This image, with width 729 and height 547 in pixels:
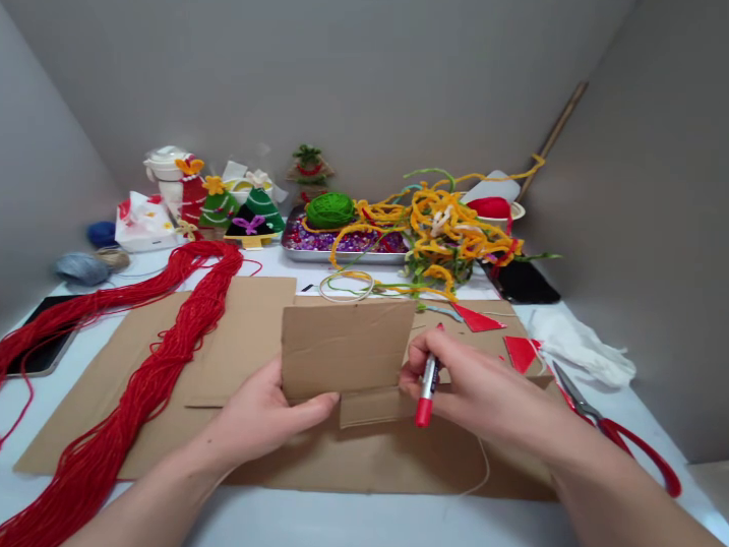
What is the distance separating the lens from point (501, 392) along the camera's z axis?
0.211 metres

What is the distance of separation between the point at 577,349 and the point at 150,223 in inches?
26.78

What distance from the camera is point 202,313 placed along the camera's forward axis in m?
0.383

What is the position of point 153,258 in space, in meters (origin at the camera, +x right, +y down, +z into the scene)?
(-0.376, -0.035, 0.520)

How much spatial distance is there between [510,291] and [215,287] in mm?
446

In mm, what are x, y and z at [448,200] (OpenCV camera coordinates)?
(116, -137, 482)

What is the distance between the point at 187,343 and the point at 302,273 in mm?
229

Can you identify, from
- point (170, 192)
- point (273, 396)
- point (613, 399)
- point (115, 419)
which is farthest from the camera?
point (170, 192)

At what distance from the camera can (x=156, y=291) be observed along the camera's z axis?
0.428 metres

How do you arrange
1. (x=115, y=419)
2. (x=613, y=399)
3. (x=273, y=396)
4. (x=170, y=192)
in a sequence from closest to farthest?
(x=273, y=396) → (x=115, y=419) → (x=613, y=399) → (x=170, y=192)

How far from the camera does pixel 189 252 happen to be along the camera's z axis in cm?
51.6

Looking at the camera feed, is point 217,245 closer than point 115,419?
No

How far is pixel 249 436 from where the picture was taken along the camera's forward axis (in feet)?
0.673

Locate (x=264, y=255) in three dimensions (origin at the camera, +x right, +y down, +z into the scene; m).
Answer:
(-0.178, -0.042, 0.543)

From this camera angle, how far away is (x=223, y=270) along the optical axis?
482mm

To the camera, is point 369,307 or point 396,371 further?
point 396,371

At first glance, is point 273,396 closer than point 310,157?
Yes

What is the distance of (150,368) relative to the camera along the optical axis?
30.9 centimetres

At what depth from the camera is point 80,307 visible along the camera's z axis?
0.376 m

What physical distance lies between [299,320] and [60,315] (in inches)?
14.93

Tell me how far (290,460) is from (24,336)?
37.5 centimetres

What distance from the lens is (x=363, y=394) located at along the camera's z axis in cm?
26.3

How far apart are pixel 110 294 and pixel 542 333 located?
1.972 feet
